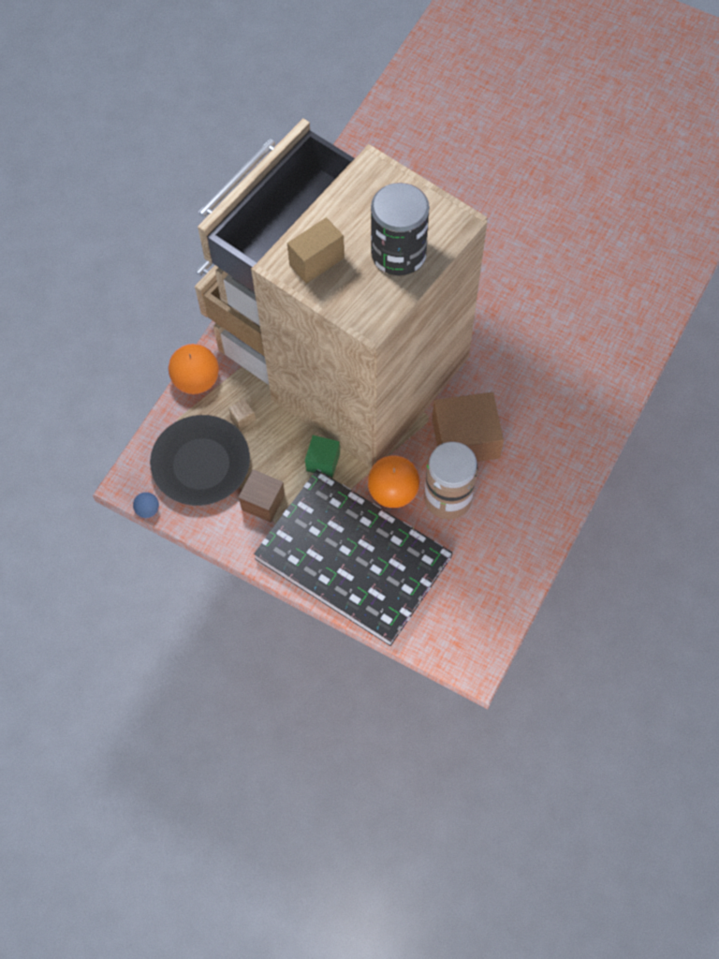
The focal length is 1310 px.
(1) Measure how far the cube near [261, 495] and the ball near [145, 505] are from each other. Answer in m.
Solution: About 0.18 m
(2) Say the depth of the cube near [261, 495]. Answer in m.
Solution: About 1.96 m
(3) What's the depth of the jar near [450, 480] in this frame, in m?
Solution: About 1.88 m
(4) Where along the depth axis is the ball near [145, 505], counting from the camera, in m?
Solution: About 1.97 m
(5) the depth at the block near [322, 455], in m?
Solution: About 2.00 m
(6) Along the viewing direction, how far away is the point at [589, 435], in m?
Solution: About 2.06 m
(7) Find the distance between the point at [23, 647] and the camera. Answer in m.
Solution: About 2.61 m
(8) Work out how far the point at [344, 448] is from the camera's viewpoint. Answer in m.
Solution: About 2.04 m
